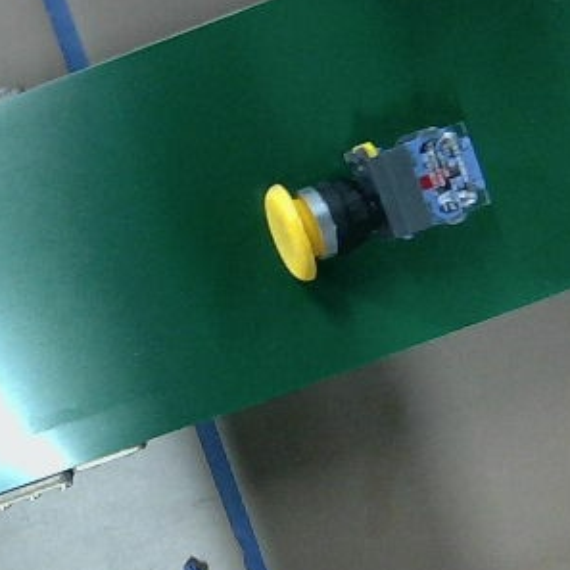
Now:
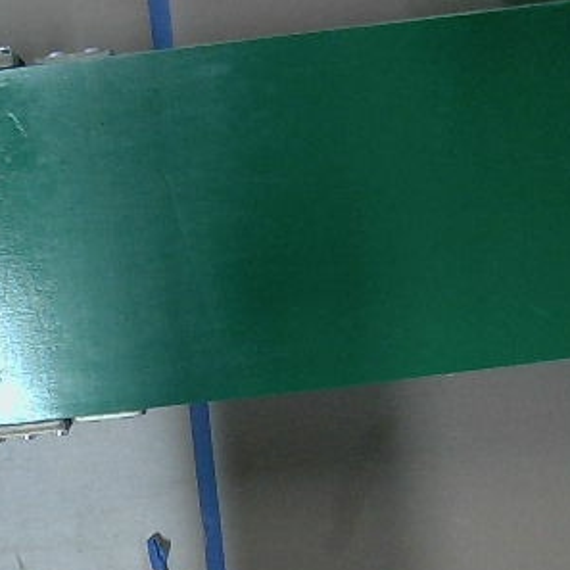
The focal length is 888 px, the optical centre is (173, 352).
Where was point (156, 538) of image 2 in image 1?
[191, 563]
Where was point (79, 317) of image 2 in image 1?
[54, 366]
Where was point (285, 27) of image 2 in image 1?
[198, 16]
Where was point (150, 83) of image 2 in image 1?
[68, 112]
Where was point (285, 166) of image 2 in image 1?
[226, 163]
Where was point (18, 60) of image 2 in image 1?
out of view
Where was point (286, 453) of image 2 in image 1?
[303, 448]
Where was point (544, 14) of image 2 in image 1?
out of view
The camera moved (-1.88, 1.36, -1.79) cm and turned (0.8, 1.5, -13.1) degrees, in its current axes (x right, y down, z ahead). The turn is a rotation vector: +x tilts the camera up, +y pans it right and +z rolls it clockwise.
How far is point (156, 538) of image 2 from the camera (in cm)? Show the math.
In image 1: (191, 563)
Lens distortion: small
With the camera's turn undone = (191, 563) rotated by (-0.8, -1.5, 13.1) degrees = (118, 572)
Disparity in x = 118 - 156 = -38 px
Pixels from centre = 118 - 173 = -55 px
Depth = (focal length * move right - pixels from centre * move ahead) / disparity = (888 * (-1.88) - (-55) * (-1.79)) / (-38) = (-1669.44 - 98.45) / (-38) = -1767.89 / (-38) = 46.5 cm
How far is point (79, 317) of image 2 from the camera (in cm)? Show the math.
In image 1: (54, 366)
Lens distortion: small
With the camera's turn undone = (54, 366) rotated by (-0.8, -1.5, 13.1) degrees = (29, 348)
Disparity in x = 29 - 79 = -50 px
Pixels from centre = 29 - 173 = -144 px
Depth = (focal length * move right - pixels from centre * move ahead) / disparity = (888 * (-1.88) - (-144) * (-1.79)) / (-50) = (-1669.44 - 257.76) / (-50) = -1927.2 / (-50) = 38.5 cm
